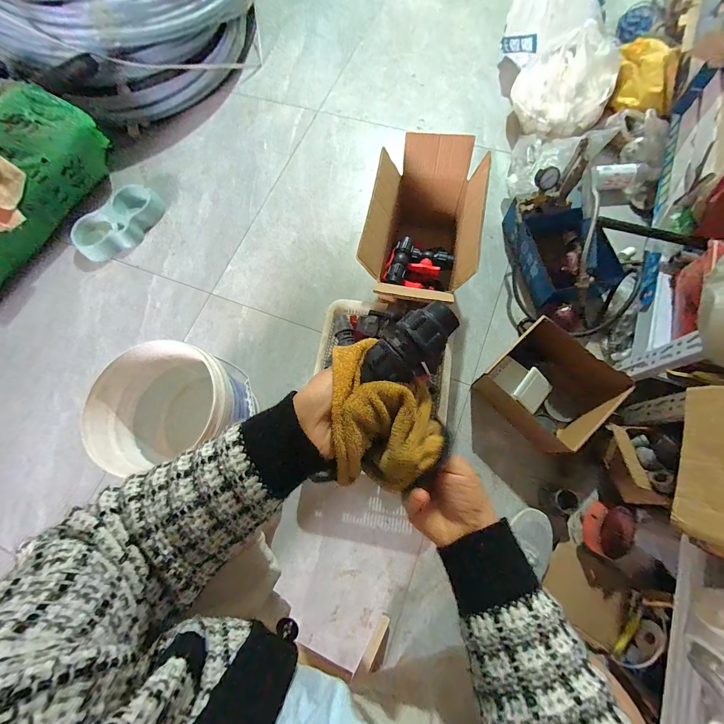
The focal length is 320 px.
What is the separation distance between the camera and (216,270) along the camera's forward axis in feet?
3.258

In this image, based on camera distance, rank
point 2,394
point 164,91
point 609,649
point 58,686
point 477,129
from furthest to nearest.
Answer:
point 164,91
point 477,129
point 2,394
point 609,649
point 58,686

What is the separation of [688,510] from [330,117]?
1.454 metres

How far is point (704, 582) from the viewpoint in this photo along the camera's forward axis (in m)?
0.469

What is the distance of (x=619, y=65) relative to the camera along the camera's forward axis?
3.059 ft

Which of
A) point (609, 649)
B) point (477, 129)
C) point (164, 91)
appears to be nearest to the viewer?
point (609, 649)

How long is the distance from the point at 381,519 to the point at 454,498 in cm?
53.6

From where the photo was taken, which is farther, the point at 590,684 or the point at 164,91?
the point at 164,91

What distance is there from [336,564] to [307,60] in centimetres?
184.4

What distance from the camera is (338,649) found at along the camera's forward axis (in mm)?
665

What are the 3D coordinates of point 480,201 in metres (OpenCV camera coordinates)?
(0.251, -0.340, 0.667)

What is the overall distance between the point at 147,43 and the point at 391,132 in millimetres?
959

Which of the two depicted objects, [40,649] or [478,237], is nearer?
[40,649]

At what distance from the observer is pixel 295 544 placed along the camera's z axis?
727 millimetres

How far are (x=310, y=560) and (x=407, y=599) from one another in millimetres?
236

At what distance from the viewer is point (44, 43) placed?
122.7cm

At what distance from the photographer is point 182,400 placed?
0.803 meters

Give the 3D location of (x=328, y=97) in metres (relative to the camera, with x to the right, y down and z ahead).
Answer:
(-0.132, -1.033, 1.231)

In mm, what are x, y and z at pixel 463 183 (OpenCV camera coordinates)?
(261, -457, 808)

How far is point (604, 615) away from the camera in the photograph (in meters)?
0.664

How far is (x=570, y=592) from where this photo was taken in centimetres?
68.5

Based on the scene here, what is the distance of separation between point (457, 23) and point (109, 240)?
160.3 centimetres
